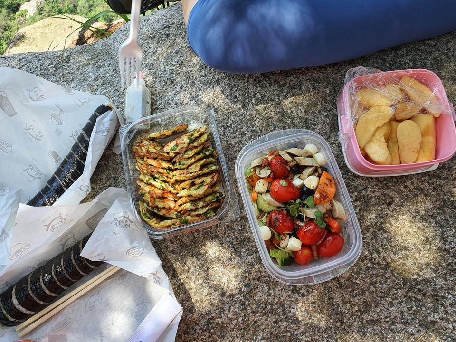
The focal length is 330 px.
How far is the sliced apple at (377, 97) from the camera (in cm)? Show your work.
Edge pixels: (359, 102), (392, 98)
True size: about 3.9 cm
Size in the image = sqrt((392 - 359)^2 + (102 - 98)^2) = 33 px
Depth = focal length * true size / size in the image = 330 * 3.9 / 33 = 39.0 cm
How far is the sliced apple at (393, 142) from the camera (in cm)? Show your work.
Edge pixels: (392, 120), (394, 164)
True size: about 5.1 cm
Size in the image = sqrt((394 - 392)^2 + (164 - 120)^2) = 44 px
Depth = focal length * true size / size in the image = 330 * 5.1 / 44 = 38.2 cm
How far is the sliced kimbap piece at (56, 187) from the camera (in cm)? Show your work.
Edge pixels: (60, 176), (52, 193)
True size: about 2.2 cm
Size in the image = sqrt((60 - 52)^2 + (193 - 176)^2) = 19 px
Depth = focal length * true size / size in the image = 330 * 2.2 / 19 = 38.2 cm
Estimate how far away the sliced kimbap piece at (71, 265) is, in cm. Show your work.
Edge pixels: (64, 251), (77, 281)
True size: about 3.7 cm
Size in the image = sqrt((77 - 64)^2 + (281 - 251)^2) = 33 px
Depth = focal length * true size / size in the image = 330 * 3.7 / 33 = 37.0 cm
